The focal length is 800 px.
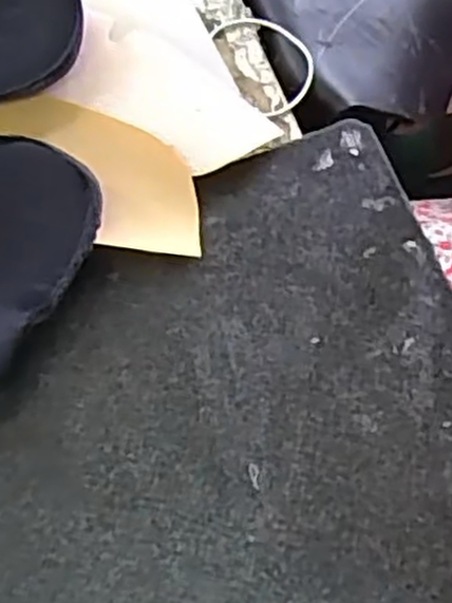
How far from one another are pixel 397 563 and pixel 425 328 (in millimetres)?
85

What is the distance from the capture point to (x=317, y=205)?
0.324 meters

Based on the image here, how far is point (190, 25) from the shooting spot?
359mm

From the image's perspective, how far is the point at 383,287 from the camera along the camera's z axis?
1.025 feet

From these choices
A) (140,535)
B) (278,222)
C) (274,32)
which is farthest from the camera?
(274,32)

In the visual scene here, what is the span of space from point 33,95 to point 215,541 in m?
0.192

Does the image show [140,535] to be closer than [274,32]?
Yes

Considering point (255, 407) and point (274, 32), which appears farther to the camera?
point (274, 32)

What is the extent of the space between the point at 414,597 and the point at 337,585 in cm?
2.6

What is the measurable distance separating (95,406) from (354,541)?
10.5 cm

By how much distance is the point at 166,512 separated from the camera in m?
0.288

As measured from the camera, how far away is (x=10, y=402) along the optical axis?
0.300 metres

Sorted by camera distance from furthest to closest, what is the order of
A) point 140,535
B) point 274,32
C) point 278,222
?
1. point 274,32
2. point 278,222
3. point 140,535

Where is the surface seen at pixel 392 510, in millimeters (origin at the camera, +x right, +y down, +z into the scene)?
(59, 74, 286)

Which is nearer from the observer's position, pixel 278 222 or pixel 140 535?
pixel 140 535

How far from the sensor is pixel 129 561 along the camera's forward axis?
28.2 centimetres

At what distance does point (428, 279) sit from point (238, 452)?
0.100 meters

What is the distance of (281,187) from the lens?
327mm

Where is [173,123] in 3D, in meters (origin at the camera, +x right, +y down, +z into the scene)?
(-0.022, -0.074, 0.328)

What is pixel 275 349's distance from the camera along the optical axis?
12.05 inches

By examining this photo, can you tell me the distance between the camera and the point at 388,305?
0.310 metres

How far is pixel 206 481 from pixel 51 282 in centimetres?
9.2

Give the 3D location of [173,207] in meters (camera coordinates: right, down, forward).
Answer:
(-0.021, -0.038, 0.319)
